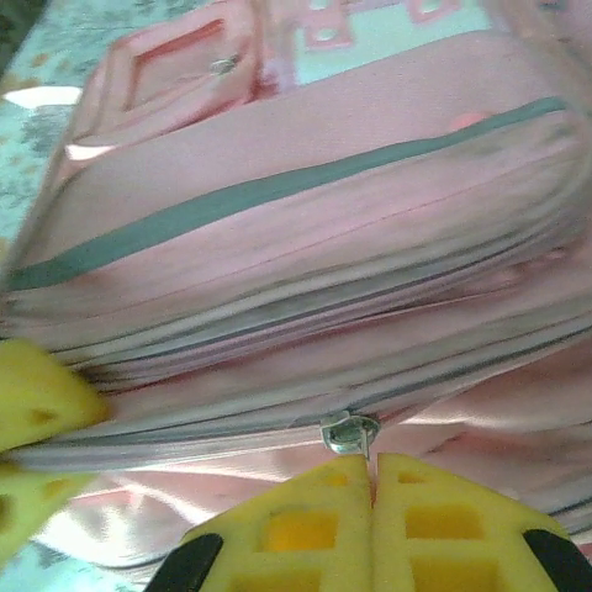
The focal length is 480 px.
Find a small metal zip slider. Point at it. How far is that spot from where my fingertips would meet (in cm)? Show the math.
Where the fingertips would meet: pixel (372, 479), depth ≈ 9.3 cm
Small metal zip slider: pixel (347, 434), depth ≈ 12.0 cm
Ahead = object depth − fingertip depth = 12.0 − 9.3 = 2.7 cm
Right of the fingertips ≈ -0.6 cm
Down from the fingertips ≈ -0.1 cm
Straight-line distance = √(ahead² + right² + down²) = √(2.7² + (-0.6)² + (-0.1)²) = 2.8 cm
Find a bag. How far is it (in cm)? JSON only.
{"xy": [336, 313], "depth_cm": 14.0}
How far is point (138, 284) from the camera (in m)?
0.16
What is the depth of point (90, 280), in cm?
17.0
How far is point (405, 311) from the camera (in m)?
0.14
